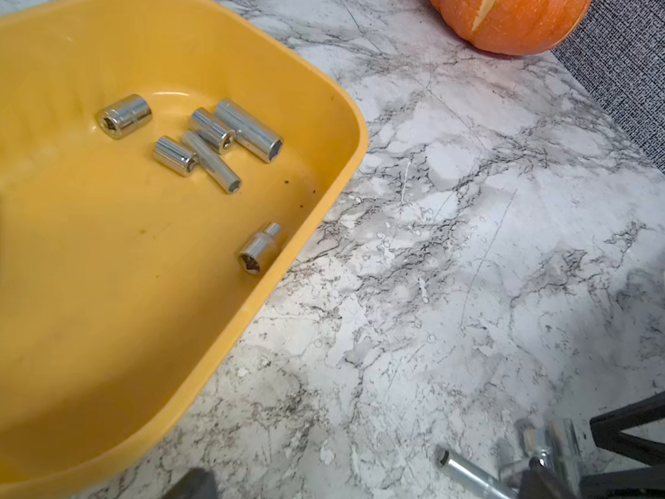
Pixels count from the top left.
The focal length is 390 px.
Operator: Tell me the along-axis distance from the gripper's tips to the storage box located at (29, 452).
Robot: Along where the gripper points, the separation between its tips and the storage box is 39 mm.
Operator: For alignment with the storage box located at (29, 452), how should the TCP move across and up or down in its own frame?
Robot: The alignment correction needed for the storage box located at (29, 452) in the gripper's own frame is 124 mm left and 38 mm down.
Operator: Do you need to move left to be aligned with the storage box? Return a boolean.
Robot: true
